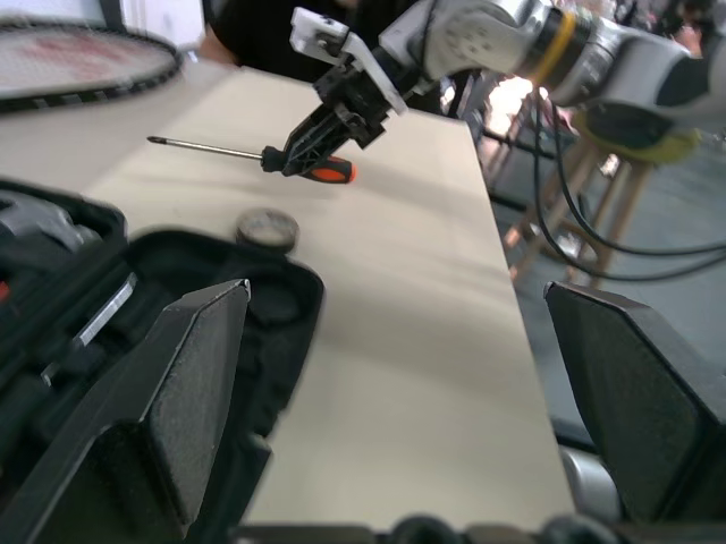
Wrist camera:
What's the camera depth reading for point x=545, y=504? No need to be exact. Approximately 24 centimeters
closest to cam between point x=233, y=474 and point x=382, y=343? Point x=233, y=474
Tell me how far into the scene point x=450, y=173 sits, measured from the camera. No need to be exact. Approximately 58 centimeters
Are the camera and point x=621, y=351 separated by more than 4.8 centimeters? Yes
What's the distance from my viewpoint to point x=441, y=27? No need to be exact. Approximately 33 centimeters
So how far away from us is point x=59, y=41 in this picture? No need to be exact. Approximately 65 centimeters
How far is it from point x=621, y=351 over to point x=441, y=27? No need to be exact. Approximately 32 centimeters
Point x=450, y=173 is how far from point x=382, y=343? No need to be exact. Approximately 34 centimeters
